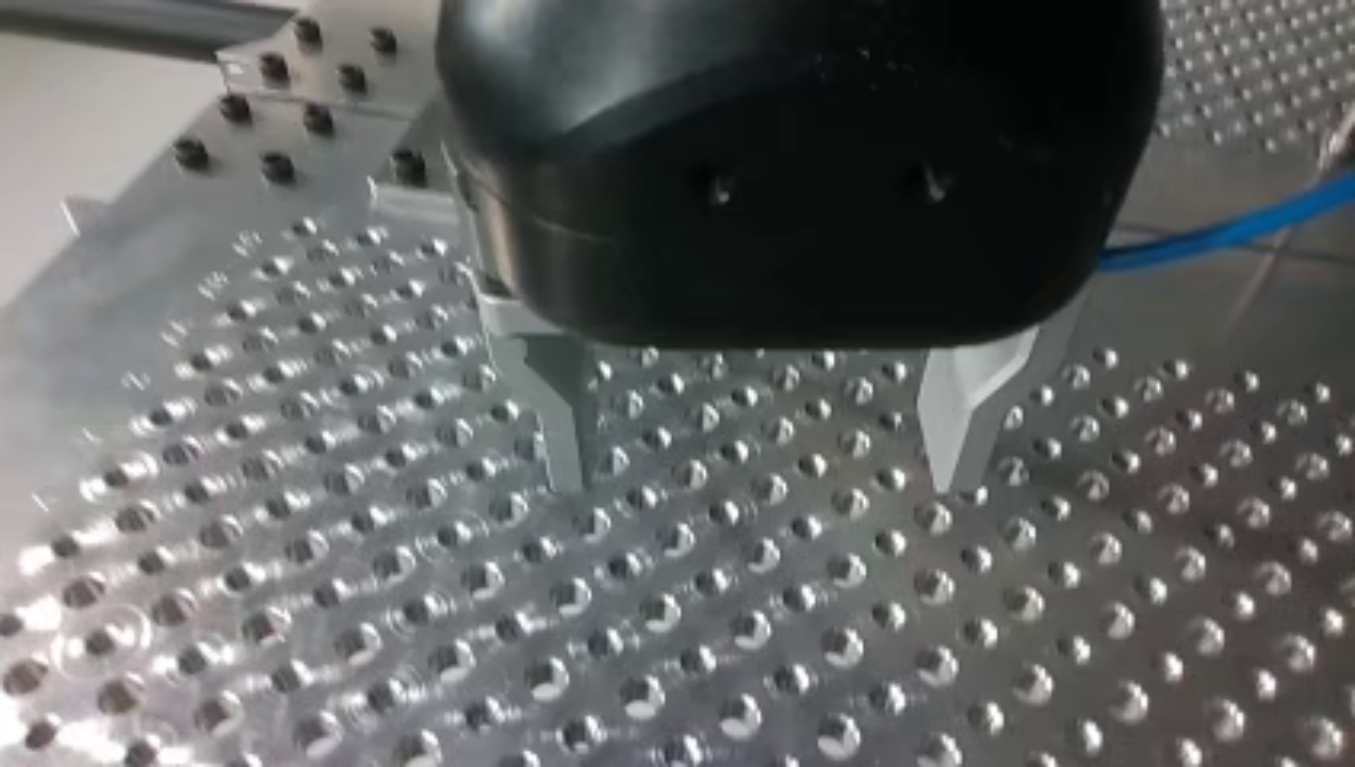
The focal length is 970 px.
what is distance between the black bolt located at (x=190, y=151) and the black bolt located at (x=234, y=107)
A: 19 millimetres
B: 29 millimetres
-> B
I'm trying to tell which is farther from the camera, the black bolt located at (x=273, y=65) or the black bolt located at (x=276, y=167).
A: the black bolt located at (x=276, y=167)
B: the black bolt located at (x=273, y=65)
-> B
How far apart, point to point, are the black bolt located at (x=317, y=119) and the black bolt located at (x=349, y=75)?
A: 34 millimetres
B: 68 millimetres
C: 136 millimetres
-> A
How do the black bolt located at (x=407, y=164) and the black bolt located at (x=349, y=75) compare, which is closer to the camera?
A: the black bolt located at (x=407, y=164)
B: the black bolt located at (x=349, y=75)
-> A
